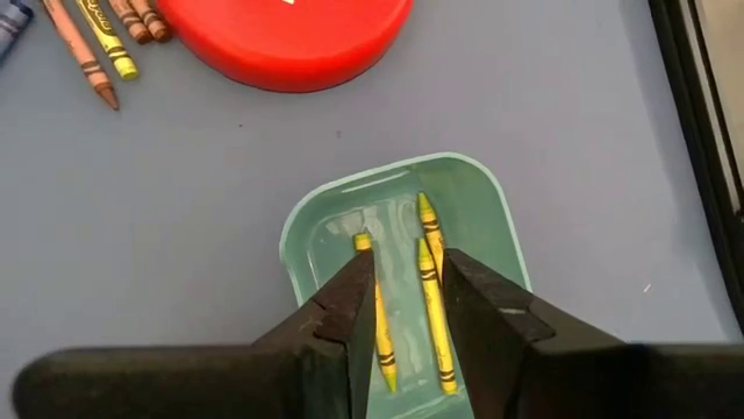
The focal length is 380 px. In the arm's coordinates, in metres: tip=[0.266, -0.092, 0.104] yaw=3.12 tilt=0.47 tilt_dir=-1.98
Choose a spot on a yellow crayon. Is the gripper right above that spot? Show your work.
Yellow crayon: at (435, 310)
Going straight down, the gripper lands at: (352, 258)
Gap right in the image ~ 0.047 m
Gap up in the image ~ -0.030 m
Image right, in the arm's axes = (cos(yaw), sin(yaw)) = (cos(3.12), sin(3.12)) = (-1.000, 0.022)
Image up, in the arm's axes = (-sin(yaw), cos(yaw)) = (-0.022, -1.000)
Move = gap right * image right + gap up * image up = 0.047 * (-1.000, 0.022) + (-0.030) * (-0.022, -1.000) = (-0.046, 0.031) m
Target = tip + move = (0.266, -0.092) + (-0.046, 0.031) = (0.220, -0.061) m
Length of the move = sqrt((-0.046)**2 + 0.031**2) = 0.055 m
Lined up (within 0.02 m)? 0.055 >= 0.02, so no
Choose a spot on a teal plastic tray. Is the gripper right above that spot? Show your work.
Teal plastic tray: at (365, 201)
Going straight down, the gripper lands at: (352, 258)
Gap right in the image ~ 0.007 m
Gap up in the image ~ 0.031 m
Image right, in the arm's axes = (cos(yaw), sin(yaw)) = (cos(3.12), sin(3.12)) = (-1.000, 0.022)
Image up, in the arm's axes = (-sin(yaw), cos(yaw)) = (-0.022, -1.000)
Move = gap right * image right + gap up * image up = 0.007 * (-1.000, 0.022) + 0.031 * (-0.022, -1.000) = (-0.008, -0.031) m
Target = tip + move = (0.266, -0.092) + (-0.008, -0.031) = (0.258, -0.123) m
Length of the move = sqrt((-0.008)**2 + (-0.031)**2) = 0.032 m
Lined up (within 0.02 m)? 0.032 >= 0.02, so no
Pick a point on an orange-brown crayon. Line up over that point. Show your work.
Orange-brown crayon: at (63, 22)
Going straight down, the gripper lands at: (352, 258)
Gap right in the image ~ -0.145 m
Gap up in the image ~ 0.115 m
Image right, in the arm's axes = (cos(yaw), sin(yaw)) = (cos(3.12), sin(3.12)) = (-1.000, 0.022)
Image up, in the arm's axes = (-sin(yaw), cos(yaw)) = (-0.022, -1.000)
Move = gap right * image right + gap up * image up = -0.145 * (-1.000, 0.022) + 0.115 * (-0.022, -1.000) = (0.142, -0.118) m
Target = tip + move = (0.266, -0.092) + (0.142, -0.118) = (0.408, -0.210) m
Length of the move = sqrt(0.142**2 + (-0.118)**2) = 0.185 m
Lined up before moving (within 0.02 m)? 0.185 >= 0.02, so no
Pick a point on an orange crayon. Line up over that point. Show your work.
Orange crayon: at (151, 18)
Going straight down, the gripper lands at: (352, 258)
Gap right in the image ~ -0.106 m
Gap up in the image ~ 0.122 m
Image right, in the arm's axes = (cos(yaw), sin(yaw)) = (cos(3.12), sin(3.12)) = (-1.000, 0.022)
Image up, in the arm's axes = (-sin(yaw), cos(yaw)) = (-0.022, -1.000)
Move = gap right * image right + gap up * image up = -0.106 * (-1.000, 0.022) + 0.122 * (-0.022, -1.000) = (0.103, -0.124) m
Target = tip + move = (0.266, -0.092) + (0.103, -0.124) = (0.369, -0.216) m
Length of the move = sqrt(0.103**2 + (-0.124)**2) = 0.161 m
Lined up before moving (within 0.02 m)? 0.161 >= 0.02, so no
